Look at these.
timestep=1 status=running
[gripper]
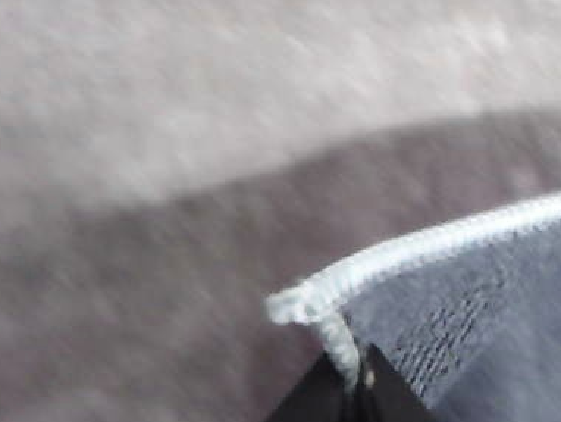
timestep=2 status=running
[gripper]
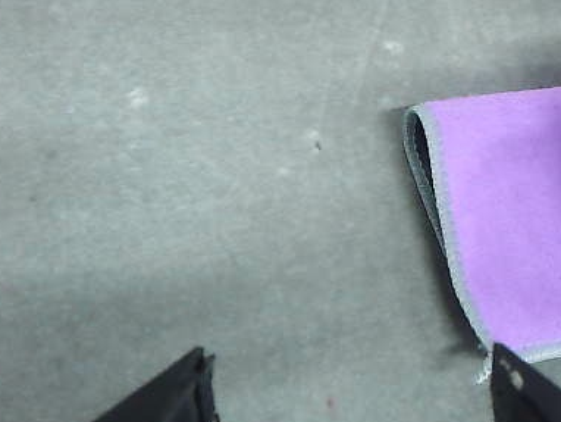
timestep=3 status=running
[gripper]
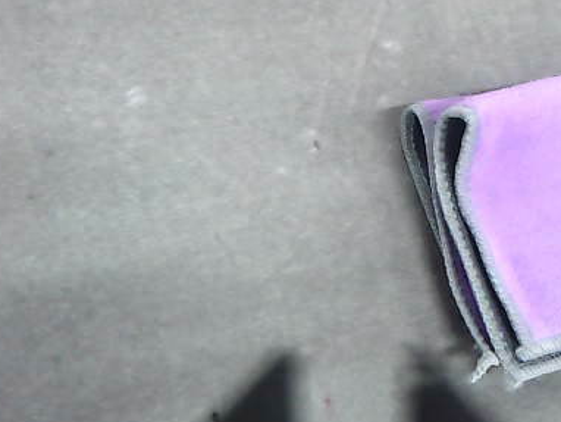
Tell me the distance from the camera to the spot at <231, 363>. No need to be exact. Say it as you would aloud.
twenty-six centimetres
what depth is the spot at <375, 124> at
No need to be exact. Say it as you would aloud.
thirty-one centimetres
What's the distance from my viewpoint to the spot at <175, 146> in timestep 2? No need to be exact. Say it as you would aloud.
twenty-nine centimetres
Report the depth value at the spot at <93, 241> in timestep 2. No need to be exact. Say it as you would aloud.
twenty-eight centimetres
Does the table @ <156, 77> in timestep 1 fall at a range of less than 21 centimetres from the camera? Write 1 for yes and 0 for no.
1
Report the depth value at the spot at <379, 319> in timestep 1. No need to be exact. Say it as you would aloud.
fourteen centimetres
